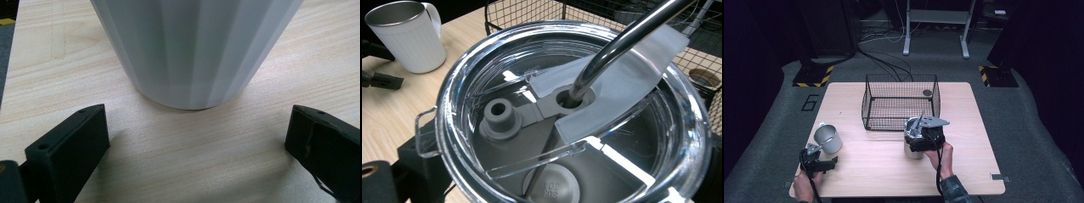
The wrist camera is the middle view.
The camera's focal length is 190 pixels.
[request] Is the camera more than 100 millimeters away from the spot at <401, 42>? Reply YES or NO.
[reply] YES.
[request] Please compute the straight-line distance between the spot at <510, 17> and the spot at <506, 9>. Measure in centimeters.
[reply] 5.0
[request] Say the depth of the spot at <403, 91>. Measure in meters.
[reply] 0.323
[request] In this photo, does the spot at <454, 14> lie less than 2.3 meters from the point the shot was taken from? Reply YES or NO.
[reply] YES.
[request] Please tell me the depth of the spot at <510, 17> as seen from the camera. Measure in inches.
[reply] 19.1
